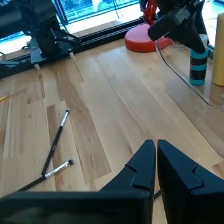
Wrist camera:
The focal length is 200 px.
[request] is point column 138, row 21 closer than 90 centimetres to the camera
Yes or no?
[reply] yes
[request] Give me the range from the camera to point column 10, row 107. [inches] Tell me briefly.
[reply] The camera sees point column 10, row 107 at a depth of 20.3 inches.
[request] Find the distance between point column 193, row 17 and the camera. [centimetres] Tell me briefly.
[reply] The distance between the lens and point column 193, row 17 is 31.2 centimetres.
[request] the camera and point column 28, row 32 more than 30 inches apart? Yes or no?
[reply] no
